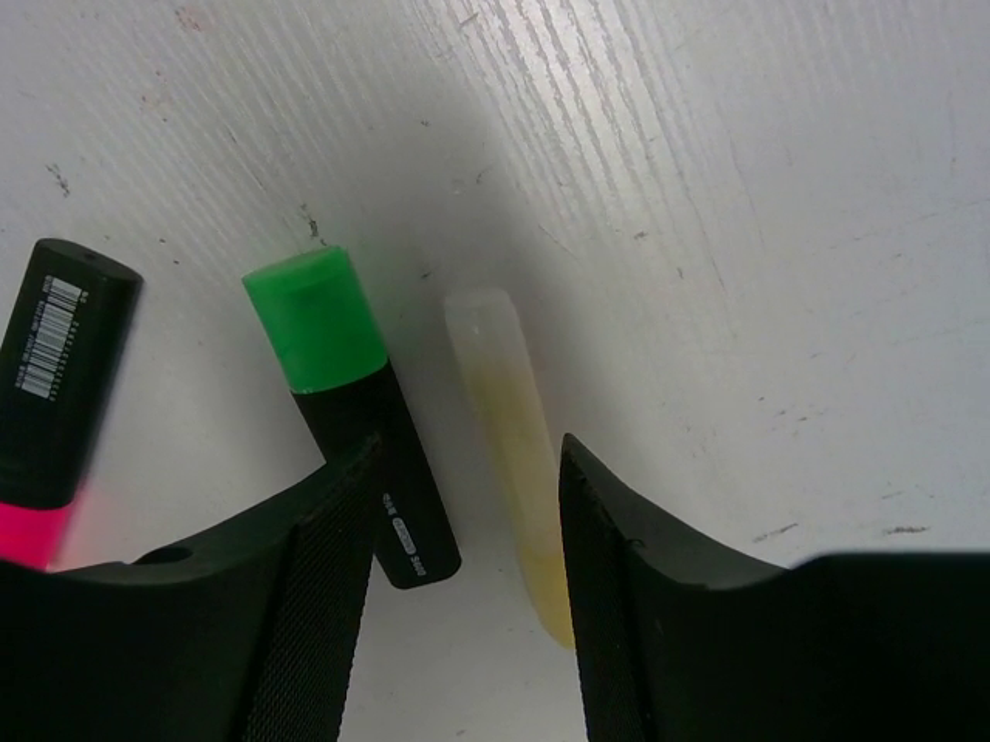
* **end effector tip to the pale yellow translucent pen distance:** 0.03 m
* **the green-capped highlighter at (351,415) offset from gripper (L/R):** left by 0.03 m
* **jaw tips to the pink highlighter at (45,418) forward along the gripper's axis:** 0.01 m
* **the pink highlighter at (45,418) lateral side vs the fingertips:** left
